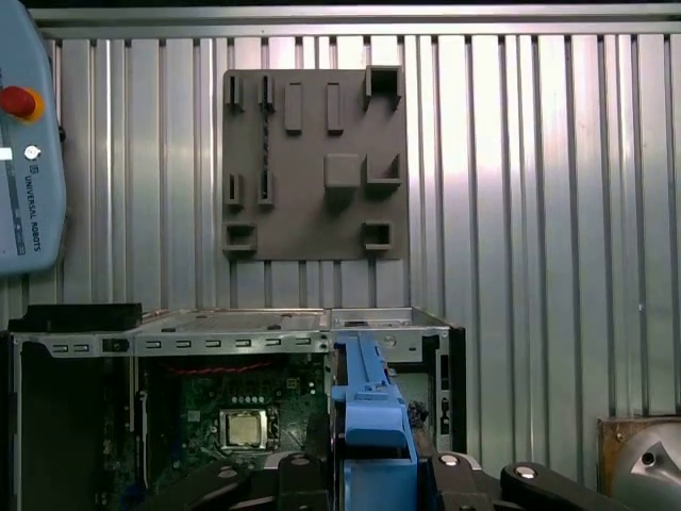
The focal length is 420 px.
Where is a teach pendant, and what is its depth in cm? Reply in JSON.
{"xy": [20, 138], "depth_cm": 43.8}
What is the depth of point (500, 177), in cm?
48.8
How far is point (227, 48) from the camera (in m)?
0.484
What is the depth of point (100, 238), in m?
0.475
